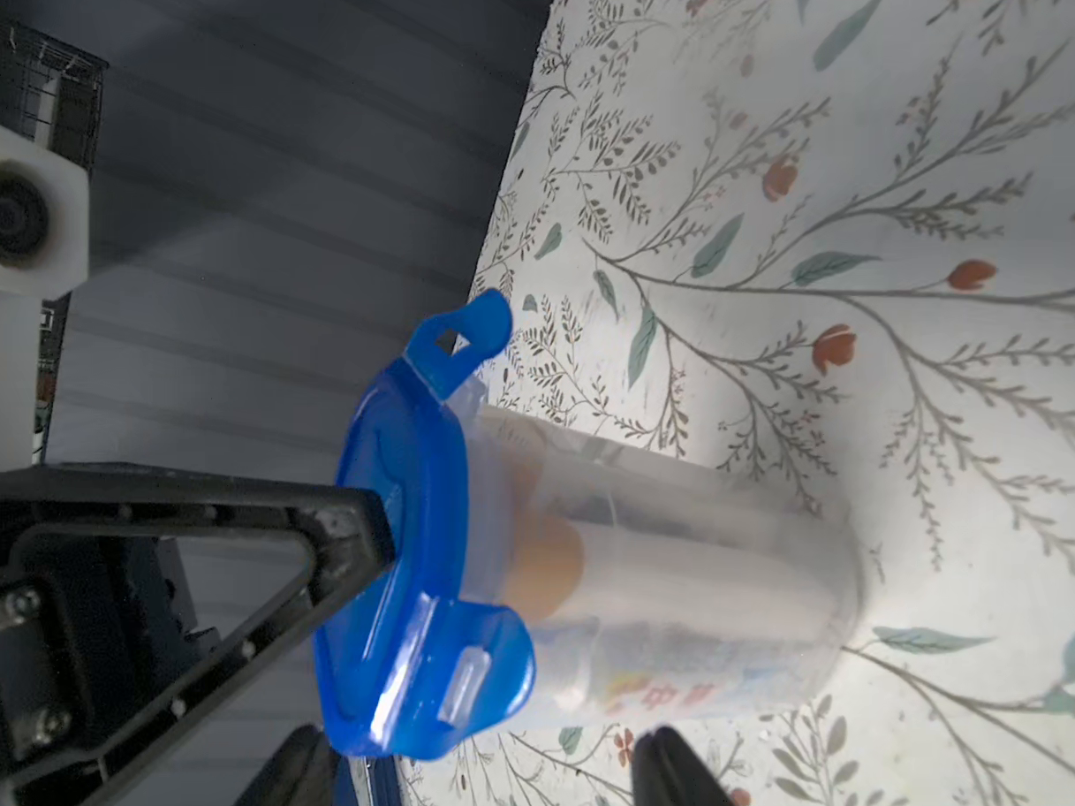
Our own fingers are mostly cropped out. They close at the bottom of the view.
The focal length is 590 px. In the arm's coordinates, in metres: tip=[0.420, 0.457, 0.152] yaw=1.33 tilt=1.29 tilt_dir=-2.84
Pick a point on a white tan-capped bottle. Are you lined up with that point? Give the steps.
White tan-capped bottle: at (549, 561)
Where the gripper would land, going straight down: (947, 770)
Error right in the picture ≈ -0.006 m
Error up in the picture ≈ 0.034 m
Picture right, in the arm's axes = (cos(yaw), sin(yaw)) = (cos(1.33), sin(1.33)) = (0.238, 0.971)
Picture up, in the arm's axes = (-sin(yaw), cos(yaw)) = (-0.971, 0.238)
Move = error right · picture right + error up · picture up = -0.006 · (0.238, 0.971) + 0.034 · (-0.971, 0.238) = (-0.034, 0.002) m
New position = tip + move = (0.420, 0.457) + (-0.034, 0.002) = (0.386, 0.459) m
Length of the move = √((-0.034)² + 0.002²) = 0.034 m
Lined up (within 0.02 m)? 0.034 ≥ 0.02, so no
